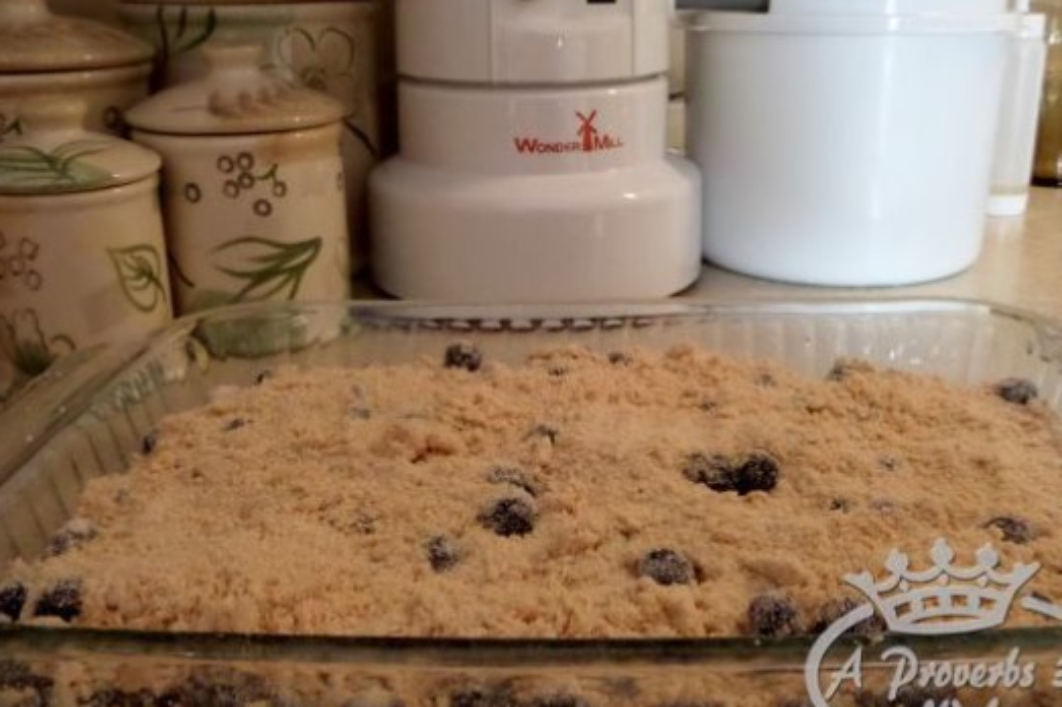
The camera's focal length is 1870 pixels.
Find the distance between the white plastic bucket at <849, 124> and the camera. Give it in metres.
About 1.327 metres.

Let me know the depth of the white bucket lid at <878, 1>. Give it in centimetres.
About 129.1 centimetres.

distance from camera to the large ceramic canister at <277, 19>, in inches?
About 51.0 inches.

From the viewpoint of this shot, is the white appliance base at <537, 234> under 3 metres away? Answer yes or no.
Yes.

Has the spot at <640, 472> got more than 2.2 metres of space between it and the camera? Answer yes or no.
No.

